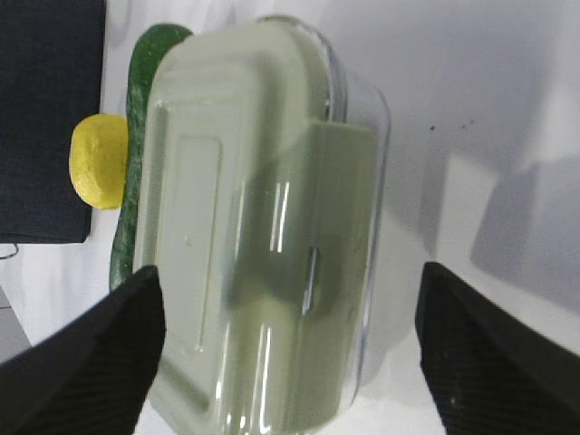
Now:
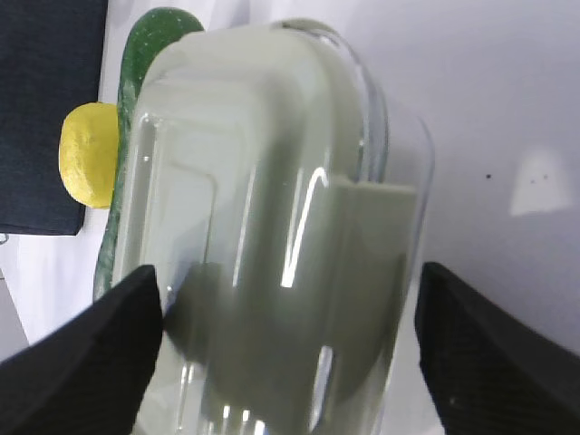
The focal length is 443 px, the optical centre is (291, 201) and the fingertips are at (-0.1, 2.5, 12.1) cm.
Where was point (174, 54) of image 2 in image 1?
[179, 52]
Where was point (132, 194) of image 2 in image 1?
[150, 170]
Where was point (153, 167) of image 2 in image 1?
[166, 144]
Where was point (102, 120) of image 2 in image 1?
[108, 128]
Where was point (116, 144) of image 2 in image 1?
[124, 145]
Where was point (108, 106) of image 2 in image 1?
[112, 116]
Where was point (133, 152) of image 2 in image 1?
[149, 136]
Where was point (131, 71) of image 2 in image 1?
[138, 77]
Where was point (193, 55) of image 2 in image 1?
[195, 50]
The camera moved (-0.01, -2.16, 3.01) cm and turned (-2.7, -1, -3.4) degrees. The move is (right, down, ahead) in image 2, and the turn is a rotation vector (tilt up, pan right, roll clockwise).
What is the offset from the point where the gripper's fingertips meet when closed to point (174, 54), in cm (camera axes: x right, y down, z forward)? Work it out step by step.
Same point in image 1: (179, 52)
Lens distortion: small
With the camera's turn undone = (179, 52) rotated by (2.7, 1, 3.4) degrees = (195, 23)
Shift in y = 23 - 54 = -31 px
Pixels from centre = 23 - 201 = -178 px
Depth = (focal length * move down - pixels from centre * move ahead) / shift = (443 * (-2.16) - (-178) * 3.01) / (-31) = (-956.88 - (-535.78)) / (-31) = -421.1 / (-31) = 13.6 cm
Right of the camera = (x - centre x) * depth / focal length = (174 - 291) * 13.6 / 443 = -3.6 cm
Down from the camera = (y - centre y) * depth / focal length = (54 - 201) * 13.6 / 443 = -4.5 cm
From the fingertips = (right, down, depth) - fingertips = (-3.6, -4.5, 13.6) - (-0.1, 2.5, 12.1) = (-3.5, -7.0, 1.5) cm
Between the fingers? no
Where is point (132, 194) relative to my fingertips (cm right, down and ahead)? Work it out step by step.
Same point in image 1: (150, 170)
Lens distortion: small
With the camera's turn undone = (150, 170) rotated by (2.7, 1, 3.4) degrees = (161, 141)
Shift in y = 141 - 194 = -53 px
Pixels from centre = 141 - 201 = -60 px
Depth = (focal length * move down - pixels from centre * move ahead) / shift = (443 * (-2.16) - (-60) * 3.01) / (-53) = (-956.88 - (-180.6)) / (-53) = -776.28 / (-53) = 14.6 cm
Right of the camera = (x - centre x) * depth / focal length = (132 - 291) * 14.6 / 443 = -5.2 cm
Down from the camera = (y - centre y) * depth / focal length = (194 - 201) * 14.6 / 443 = -0.2 cm
From the fingertips = (right, down, depth) - fingertips = (-5.2, -0.2, 14.6) - (-0.1, 2.5, 12.1) = (-5.1, -2.7, 2.5) cm
Between the fingers? no
